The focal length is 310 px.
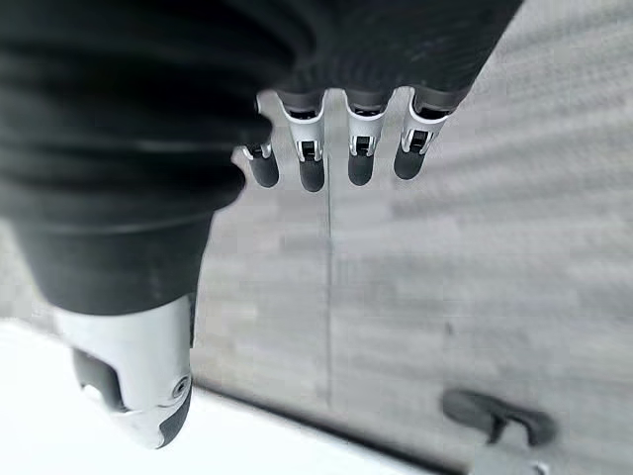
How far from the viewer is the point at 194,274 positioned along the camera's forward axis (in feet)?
0.23

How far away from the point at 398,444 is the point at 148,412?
722 mm

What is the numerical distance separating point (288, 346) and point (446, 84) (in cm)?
79.2

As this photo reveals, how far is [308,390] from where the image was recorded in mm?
785

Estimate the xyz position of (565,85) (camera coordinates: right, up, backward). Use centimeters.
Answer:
(41.9, 26.5, -48.9)

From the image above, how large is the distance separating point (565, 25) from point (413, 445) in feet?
2.59

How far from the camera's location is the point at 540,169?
0.51m

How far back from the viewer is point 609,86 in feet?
1.50

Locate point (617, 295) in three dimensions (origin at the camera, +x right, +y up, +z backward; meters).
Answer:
(0.473, -0.064, -0.460)

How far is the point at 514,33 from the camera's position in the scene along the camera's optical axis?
0.53m

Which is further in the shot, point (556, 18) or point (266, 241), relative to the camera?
point (266, 241)

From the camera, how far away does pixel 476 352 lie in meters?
0.57

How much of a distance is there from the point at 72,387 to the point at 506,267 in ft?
4.29

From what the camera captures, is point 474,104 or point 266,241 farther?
point 266,241

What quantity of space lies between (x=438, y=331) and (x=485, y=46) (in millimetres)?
607

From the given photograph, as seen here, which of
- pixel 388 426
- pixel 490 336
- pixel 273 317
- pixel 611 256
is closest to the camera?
pixel 611 256

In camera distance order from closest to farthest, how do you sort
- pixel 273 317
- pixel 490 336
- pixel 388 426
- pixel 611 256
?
pixel 611 256 → pixel 490 336 → pixel 388 426 → pixel 273 317

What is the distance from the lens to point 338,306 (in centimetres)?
73.7

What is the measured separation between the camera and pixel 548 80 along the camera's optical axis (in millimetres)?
503

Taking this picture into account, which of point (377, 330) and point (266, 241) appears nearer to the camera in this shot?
point (377, 330)

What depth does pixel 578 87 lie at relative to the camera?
47.9 centimetres

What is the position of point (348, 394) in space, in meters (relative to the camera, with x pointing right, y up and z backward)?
(0.110, -0.326, -0.719)

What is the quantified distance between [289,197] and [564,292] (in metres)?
0.60
